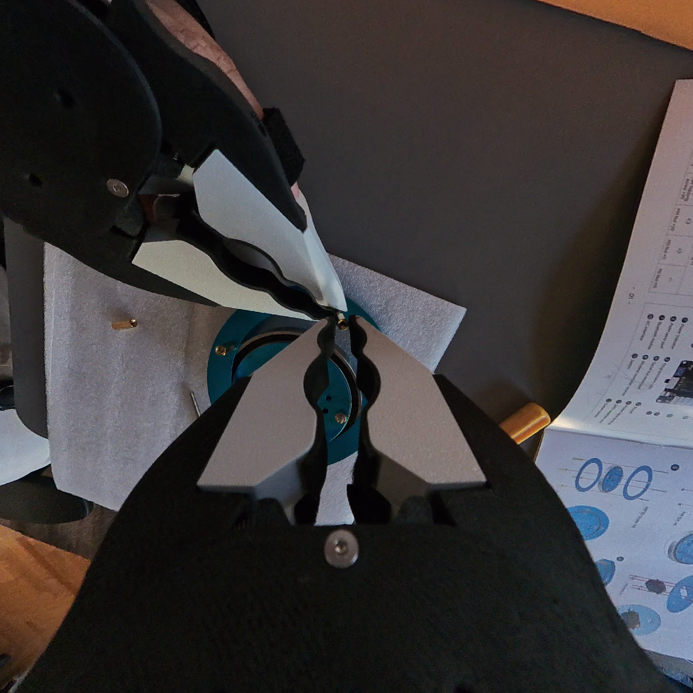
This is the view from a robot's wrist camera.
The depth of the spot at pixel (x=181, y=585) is 0.046 meters.
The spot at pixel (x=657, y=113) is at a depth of 0.147 meters.
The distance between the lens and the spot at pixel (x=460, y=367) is 0.204 meters.
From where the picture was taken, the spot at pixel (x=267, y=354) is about 0.185 meters away.
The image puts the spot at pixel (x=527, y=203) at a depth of 0.166 meters.
